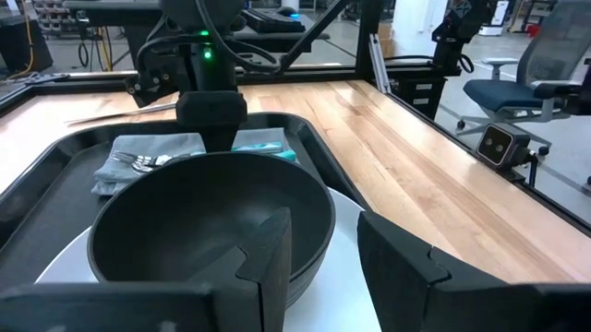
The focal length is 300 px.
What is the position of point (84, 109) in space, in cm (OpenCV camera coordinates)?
(-39.9, -11.1, 55.3)

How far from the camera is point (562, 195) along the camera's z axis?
1.695m

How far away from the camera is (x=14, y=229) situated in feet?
0.987

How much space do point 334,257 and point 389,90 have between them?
0.500 meters

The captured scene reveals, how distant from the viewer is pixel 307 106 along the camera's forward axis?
0.579m

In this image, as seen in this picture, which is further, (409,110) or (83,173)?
(409,110)

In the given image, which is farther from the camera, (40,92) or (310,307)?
(40,92)

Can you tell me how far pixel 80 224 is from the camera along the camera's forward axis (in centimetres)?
30.9

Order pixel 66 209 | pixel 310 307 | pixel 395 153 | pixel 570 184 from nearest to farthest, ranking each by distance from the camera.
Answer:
pixel 310 307 → pixel 66 209 → pixel 395 153 → pixel 570 184

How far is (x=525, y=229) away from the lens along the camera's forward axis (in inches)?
11.97

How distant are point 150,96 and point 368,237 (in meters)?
0.301

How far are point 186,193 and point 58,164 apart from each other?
0.897 ft

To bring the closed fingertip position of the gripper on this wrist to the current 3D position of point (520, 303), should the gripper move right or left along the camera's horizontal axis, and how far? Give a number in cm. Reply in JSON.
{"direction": "right", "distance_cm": 1.8}

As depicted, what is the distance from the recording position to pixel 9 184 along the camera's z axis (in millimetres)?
336

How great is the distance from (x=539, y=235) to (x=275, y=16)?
1.029m

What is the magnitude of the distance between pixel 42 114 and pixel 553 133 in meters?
3.078

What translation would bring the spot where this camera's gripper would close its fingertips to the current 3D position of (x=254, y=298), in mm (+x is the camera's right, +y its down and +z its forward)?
(-18, 4, -57)

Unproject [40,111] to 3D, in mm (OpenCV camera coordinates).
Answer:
(-472, -106, 541)

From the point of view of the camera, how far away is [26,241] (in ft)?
0.947

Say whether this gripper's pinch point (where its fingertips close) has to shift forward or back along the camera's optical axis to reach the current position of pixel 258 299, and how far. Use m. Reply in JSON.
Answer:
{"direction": "back", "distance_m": 0.055}

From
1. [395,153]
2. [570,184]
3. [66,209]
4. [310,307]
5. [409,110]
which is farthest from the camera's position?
[570,184]

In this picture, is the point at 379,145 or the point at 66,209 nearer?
the point at 66,209

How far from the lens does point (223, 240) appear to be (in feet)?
0.834

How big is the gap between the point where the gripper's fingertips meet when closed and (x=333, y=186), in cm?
25.3

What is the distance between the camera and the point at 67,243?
286mm

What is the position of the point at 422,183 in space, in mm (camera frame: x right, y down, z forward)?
(154, 18, 370)

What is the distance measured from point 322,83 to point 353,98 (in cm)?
11.1
